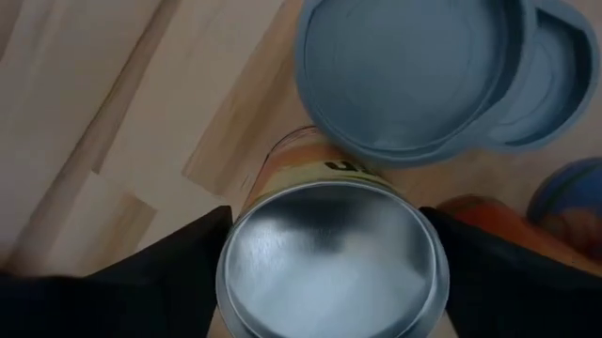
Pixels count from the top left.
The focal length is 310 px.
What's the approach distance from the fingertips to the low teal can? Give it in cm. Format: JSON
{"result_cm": 4.6}
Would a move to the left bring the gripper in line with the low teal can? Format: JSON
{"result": false}
